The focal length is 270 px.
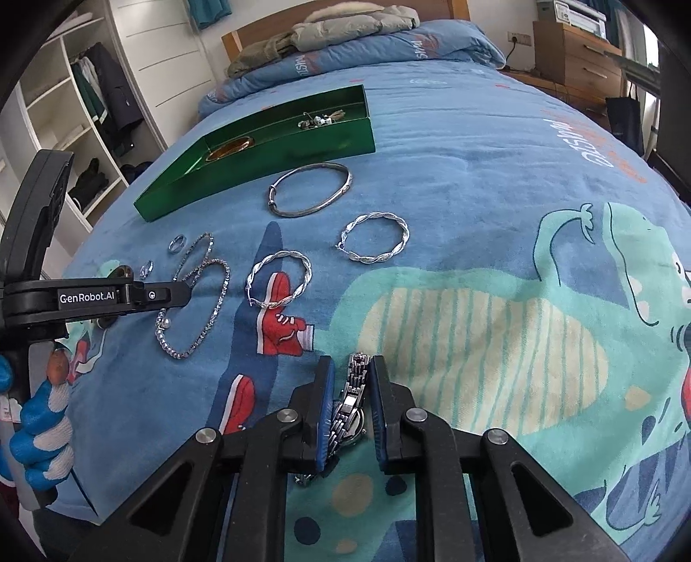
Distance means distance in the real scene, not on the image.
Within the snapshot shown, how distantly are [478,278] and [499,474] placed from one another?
3.56 inches

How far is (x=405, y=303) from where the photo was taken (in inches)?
4.76

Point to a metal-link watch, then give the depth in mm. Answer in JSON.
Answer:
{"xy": [352, 402], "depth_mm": 101}

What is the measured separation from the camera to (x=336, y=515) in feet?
0.249

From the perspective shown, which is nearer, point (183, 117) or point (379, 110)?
point (379, 110)

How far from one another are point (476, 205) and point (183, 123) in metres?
1.840

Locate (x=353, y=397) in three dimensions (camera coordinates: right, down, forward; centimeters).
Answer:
(0.1, 4.1, 10.2)

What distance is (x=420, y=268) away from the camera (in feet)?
0.425

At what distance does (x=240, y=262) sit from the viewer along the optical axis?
161mm

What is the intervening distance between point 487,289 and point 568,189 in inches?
5.17

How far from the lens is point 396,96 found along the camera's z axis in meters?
0.360

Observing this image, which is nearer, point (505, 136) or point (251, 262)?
point (251, 262)

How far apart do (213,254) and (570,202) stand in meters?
0.261

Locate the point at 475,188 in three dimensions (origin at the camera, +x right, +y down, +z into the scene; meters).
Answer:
(0.084, -0.072, 0.158)

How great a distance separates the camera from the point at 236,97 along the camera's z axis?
3.267 feet

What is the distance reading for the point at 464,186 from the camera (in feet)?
0.531

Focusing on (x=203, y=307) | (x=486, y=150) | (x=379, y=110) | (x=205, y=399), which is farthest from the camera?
(x=379, y=110)

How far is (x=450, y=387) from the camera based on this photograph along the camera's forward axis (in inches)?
3.74
